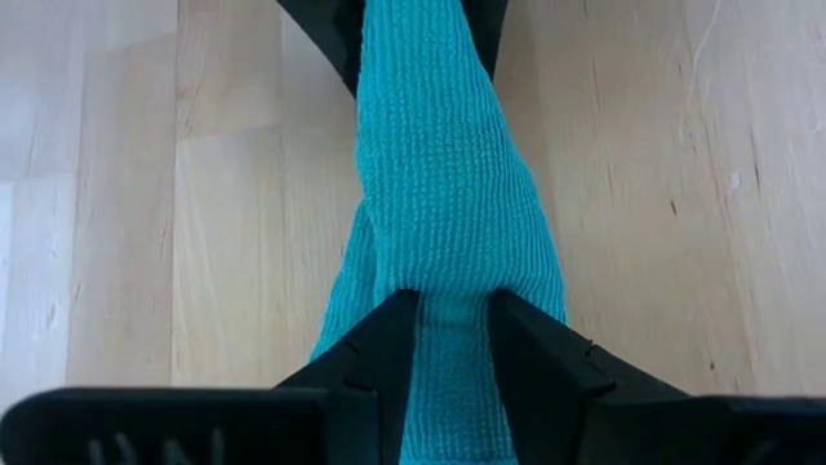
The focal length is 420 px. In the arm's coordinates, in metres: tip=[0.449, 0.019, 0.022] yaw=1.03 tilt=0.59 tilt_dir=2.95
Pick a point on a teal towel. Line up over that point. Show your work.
Teal towel: at (452, 240)
Where the gripper would land: (455, 309)
Error right in the picture ≈ 0.001 m
Error up in the picture ≈ 0.017 m
Picture right, in the arm's axes = (cos(yaw), sin(yaw)) = (cos(1.03), sin(1.03)) = (0.515, 0.857)
Picture up, in the arm's axes = (-sin(yaw), cos(yaw)) = (-0.857, 0.515)
Move = error right * picture right + error up * picture up = 0.001 * (0.515, 0.857) + 0.017 * (-0.857, 0.515) = (-0.014, 0.010) m
New position = tip + move = (0.449, 0.019) + (-0.014, 0.010) = (0.435, 0.029) m
Distance to move = sqrt((-0.014)^2 + 0.010^2) = 0.017 m
Lined up already (within 0.02 m)? 0.017 < 0.02, so yes
